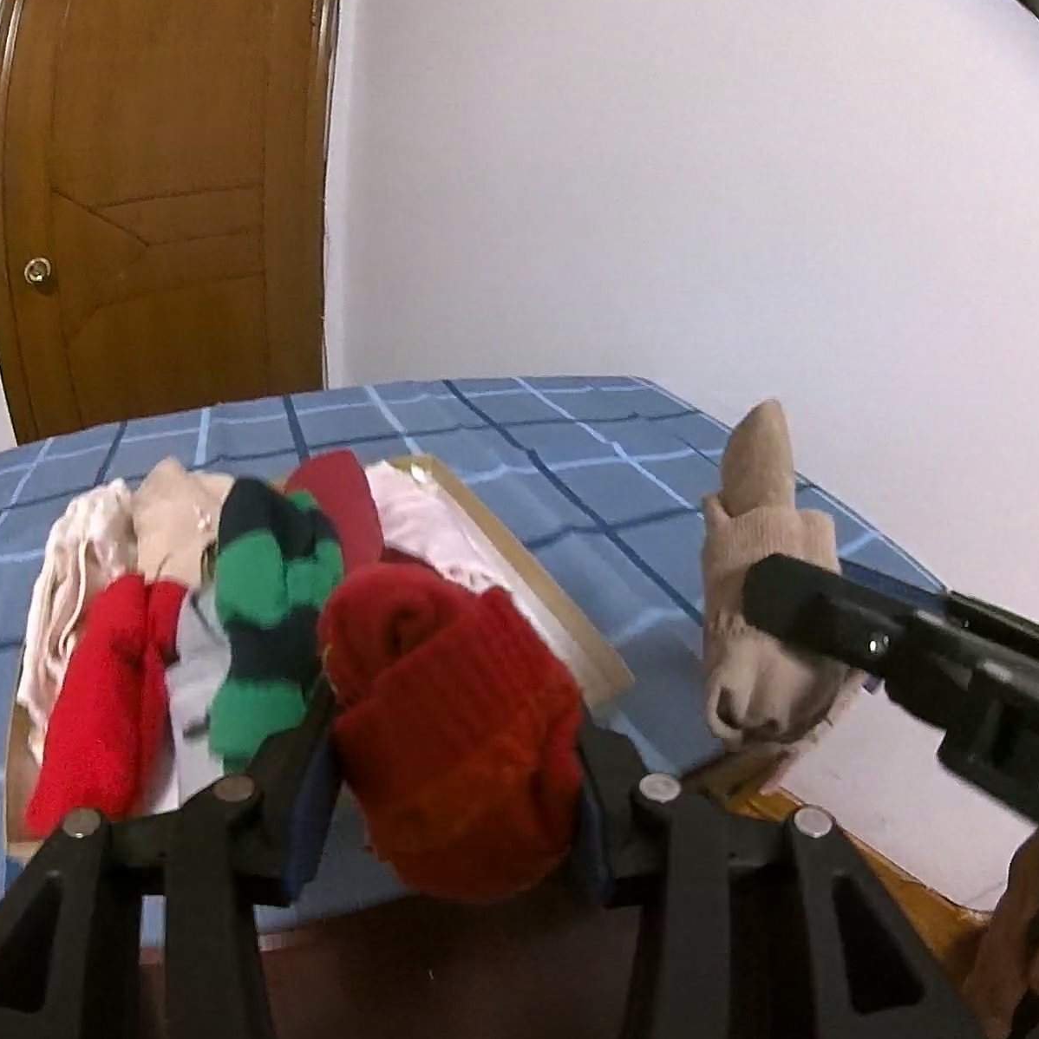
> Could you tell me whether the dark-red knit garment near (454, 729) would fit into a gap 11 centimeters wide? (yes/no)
Yes
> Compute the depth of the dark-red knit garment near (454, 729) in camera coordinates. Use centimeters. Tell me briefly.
Along the camera's viewing axis, the dark-red knit garment near (454, 729) is 9.0 centimeters out.
